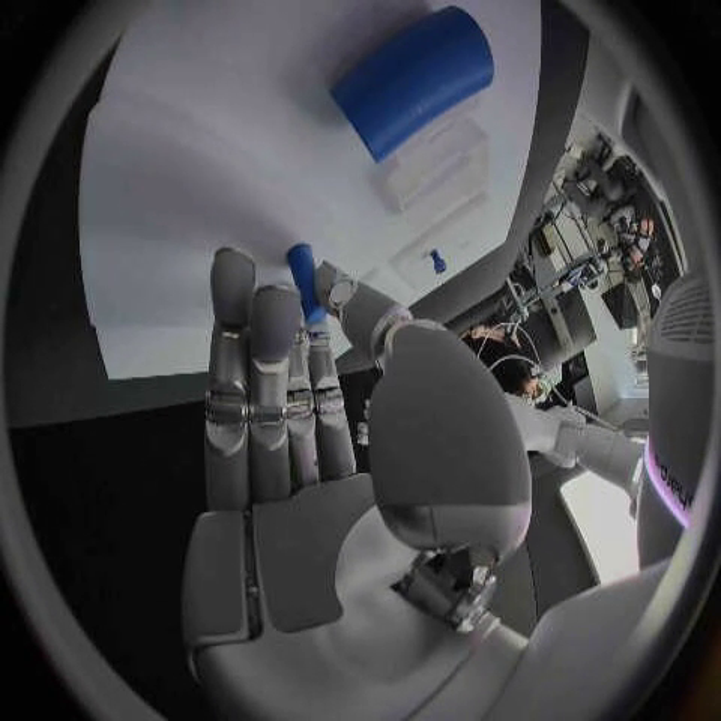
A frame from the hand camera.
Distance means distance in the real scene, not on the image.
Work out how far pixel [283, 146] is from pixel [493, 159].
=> The distance is about 15.5cm.
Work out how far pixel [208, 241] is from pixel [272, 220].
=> The distance is about 4.0cm.
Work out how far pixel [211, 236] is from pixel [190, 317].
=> The distance is about 7.3cm.
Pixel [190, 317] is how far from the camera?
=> About 13.1cm from the camera.
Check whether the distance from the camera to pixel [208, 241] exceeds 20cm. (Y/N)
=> N
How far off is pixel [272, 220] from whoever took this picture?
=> 10.3cm, roughly.
